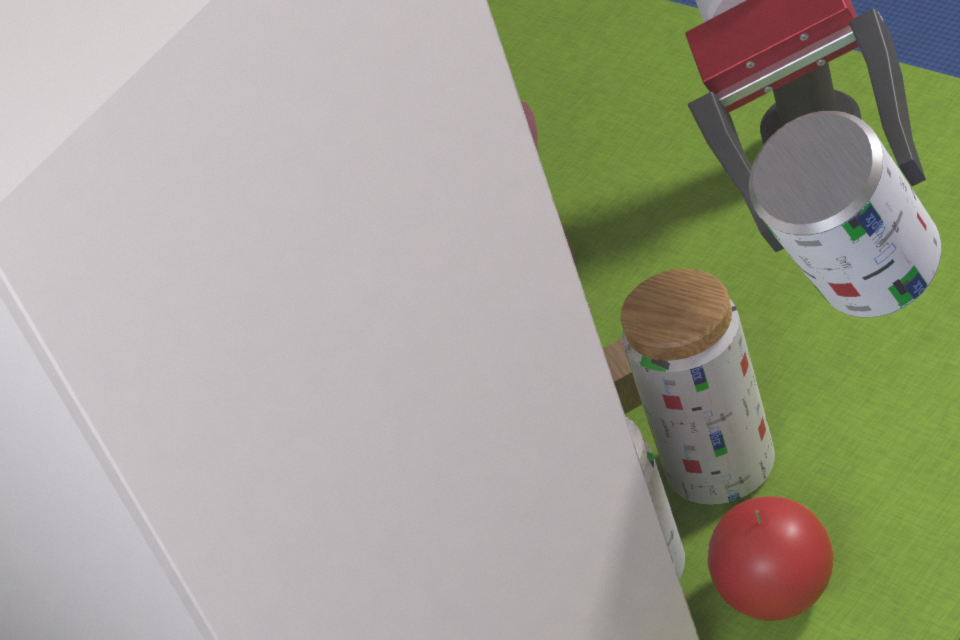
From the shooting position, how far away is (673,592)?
1229mm

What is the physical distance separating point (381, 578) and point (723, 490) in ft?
1.384

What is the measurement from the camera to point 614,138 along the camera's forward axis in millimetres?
1676

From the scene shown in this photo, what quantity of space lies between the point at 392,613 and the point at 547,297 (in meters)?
0.170

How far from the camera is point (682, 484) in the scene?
1.380 meters

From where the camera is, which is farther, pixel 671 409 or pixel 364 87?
pixel 671 409

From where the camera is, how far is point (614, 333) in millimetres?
1524

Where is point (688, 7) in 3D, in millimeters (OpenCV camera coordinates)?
(172, -257, 1768)

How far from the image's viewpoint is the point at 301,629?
96.3cm

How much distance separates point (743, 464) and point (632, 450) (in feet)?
0.749

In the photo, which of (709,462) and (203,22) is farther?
(709,462)

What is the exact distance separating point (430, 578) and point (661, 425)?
1.131 feet

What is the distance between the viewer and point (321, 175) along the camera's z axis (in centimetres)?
89.2

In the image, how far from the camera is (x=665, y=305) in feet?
4.296

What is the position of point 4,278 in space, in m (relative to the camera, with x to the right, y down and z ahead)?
(-0.171, -0.015, 0.773)

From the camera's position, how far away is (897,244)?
1144 millimetres

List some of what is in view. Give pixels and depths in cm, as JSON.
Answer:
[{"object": "jar", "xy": [697, 386], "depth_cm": 130.5}]

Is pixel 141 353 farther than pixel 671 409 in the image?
No
